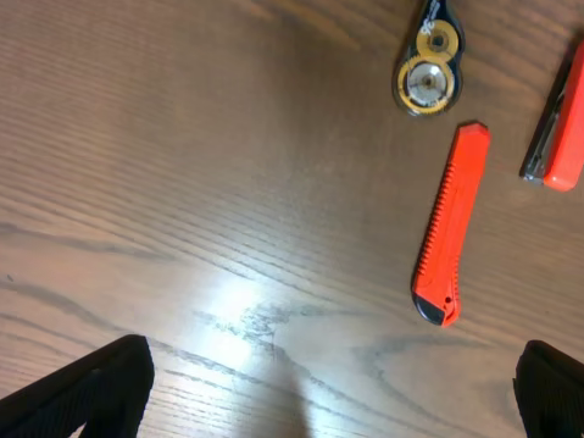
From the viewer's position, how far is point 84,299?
30.4cm

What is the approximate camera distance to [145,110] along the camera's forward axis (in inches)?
11.19

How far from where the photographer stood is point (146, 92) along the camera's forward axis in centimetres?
28.3

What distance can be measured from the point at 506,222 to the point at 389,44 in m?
0.16

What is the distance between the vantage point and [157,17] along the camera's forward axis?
0.906 feet

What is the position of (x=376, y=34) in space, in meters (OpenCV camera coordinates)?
(0.059, -0.128, 0.271)

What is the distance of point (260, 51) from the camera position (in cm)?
27.6

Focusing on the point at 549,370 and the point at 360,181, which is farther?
the point at 360,181

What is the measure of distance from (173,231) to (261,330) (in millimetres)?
98

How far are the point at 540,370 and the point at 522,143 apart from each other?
24.4 centimetres

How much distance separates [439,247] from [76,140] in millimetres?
266

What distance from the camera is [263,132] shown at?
283 mm

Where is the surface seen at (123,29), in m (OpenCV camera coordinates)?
(-0.113, -0.128, 0.278)

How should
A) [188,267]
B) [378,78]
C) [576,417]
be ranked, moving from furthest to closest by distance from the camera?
[188,267] → [378,78] → [576,417]

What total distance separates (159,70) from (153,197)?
8.7 centimetres

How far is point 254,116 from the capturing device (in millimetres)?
282

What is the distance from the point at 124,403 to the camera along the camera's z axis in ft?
0.29

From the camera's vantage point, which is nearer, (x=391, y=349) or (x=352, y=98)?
(x=352, y=98)

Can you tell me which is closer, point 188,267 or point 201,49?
point 201,49

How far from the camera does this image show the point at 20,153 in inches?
11.49

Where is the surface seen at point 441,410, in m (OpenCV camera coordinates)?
(0.121, 0.154, 0.306)

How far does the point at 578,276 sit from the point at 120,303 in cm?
35.0

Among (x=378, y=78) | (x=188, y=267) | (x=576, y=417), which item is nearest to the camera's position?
(x=576, y=417)
